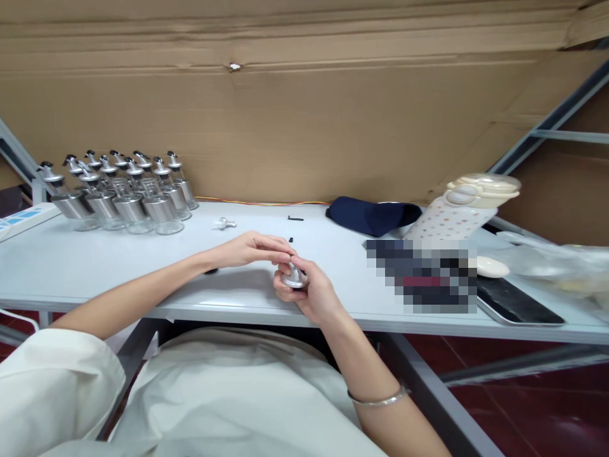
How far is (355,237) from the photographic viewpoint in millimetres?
458

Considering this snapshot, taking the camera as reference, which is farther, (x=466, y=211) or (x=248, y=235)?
(x=466, y=211)

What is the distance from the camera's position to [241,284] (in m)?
0.288

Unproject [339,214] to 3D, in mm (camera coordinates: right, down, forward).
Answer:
(70, -43, 505)

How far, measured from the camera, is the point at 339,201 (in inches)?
20.44

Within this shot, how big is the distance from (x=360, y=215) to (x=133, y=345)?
1.828ft

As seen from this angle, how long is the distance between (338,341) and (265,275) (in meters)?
0.135

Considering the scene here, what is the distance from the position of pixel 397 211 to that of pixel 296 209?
8.32 inches

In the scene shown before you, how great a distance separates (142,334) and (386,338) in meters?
0.474

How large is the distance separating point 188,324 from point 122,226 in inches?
14.14

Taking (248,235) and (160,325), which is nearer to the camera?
(248,235)

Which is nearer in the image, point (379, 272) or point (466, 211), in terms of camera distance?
point (466, 211)

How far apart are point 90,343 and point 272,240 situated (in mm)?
252

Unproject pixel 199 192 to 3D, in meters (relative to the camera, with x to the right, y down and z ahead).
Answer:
(-0.292, -0.135, 0.506)

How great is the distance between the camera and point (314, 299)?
24.0 cm

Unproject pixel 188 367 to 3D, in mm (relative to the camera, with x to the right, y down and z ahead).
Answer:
(-190, 306, 292)

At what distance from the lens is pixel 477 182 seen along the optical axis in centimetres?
36.2

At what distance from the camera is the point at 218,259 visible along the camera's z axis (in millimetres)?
239

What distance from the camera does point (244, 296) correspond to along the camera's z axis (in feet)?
0.898

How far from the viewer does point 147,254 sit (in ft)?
1.233

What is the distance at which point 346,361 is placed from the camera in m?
0.244
